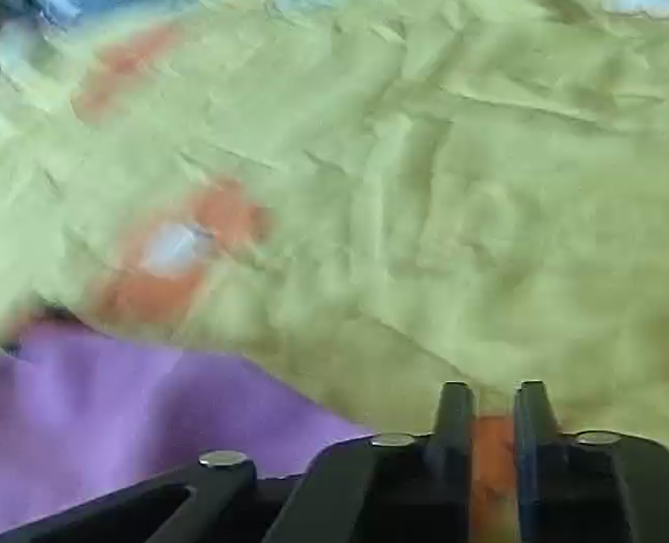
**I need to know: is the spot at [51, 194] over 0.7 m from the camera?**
no

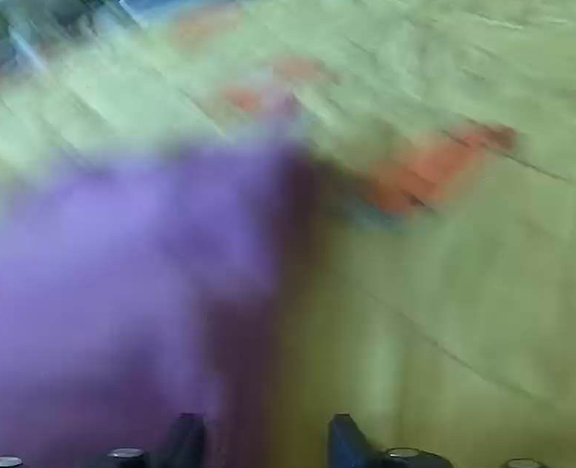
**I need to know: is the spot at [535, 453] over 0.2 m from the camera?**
no

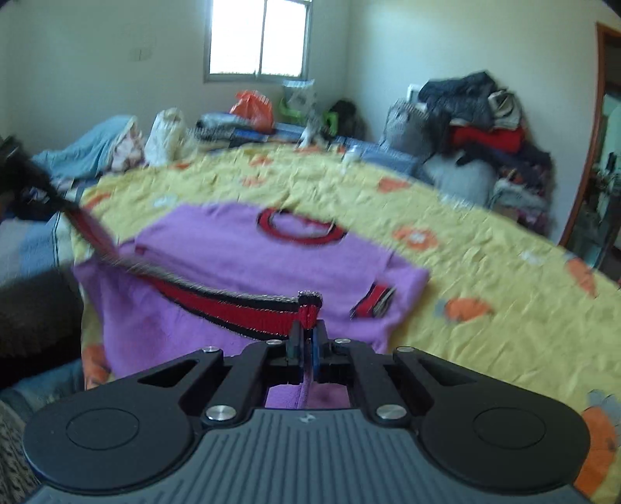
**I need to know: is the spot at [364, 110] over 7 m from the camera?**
no

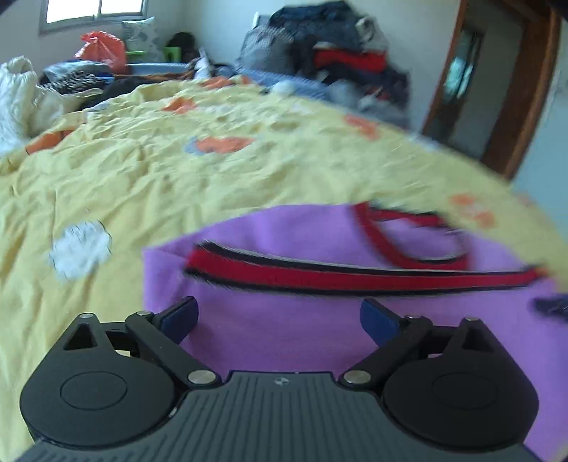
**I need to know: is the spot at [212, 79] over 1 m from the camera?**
no

